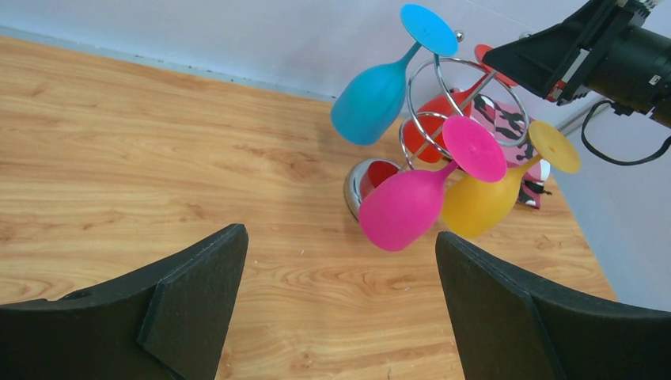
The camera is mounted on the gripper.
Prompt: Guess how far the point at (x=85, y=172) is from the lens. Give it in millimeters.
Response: about 395 mm

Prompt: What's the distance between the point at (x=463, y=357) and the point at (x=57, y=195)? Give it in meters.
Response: about 0.44 m

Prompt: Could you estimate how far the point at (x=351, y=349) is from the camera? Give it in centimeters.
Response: about 42 cm

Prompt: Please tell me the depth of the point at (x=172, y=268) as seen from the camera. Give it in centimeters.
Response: about 9 cm

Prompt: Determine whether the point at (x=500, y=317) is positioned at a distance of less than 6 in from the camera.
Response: yes

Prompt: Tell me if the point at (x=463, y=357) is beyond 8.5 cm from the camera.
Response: yes

